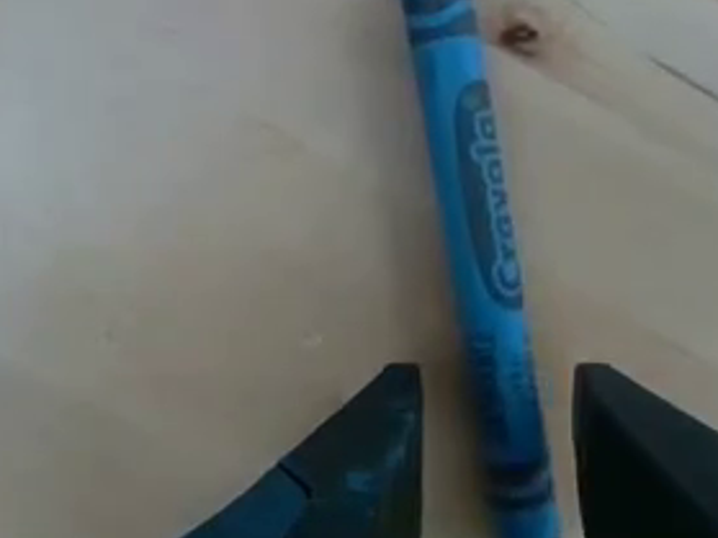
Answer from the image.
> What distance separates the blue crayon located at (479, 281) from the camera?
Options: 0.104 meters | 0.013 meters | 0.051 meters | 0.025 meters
0.104 meters
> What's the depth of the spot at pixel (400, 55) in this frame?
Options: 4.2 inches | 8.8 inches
4.2 inches
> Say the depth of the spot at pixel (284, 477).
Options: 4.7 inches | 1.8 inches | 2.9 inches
2.9 inches
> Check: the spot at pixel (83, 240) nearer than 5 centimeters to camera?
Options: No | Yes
No
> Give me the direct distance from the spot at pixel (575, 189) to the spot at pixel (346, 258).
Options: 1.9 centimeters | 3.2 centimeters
3.2 centimeters
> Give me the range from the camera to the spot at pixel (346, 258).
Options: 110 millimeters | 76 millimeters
110 millimeters
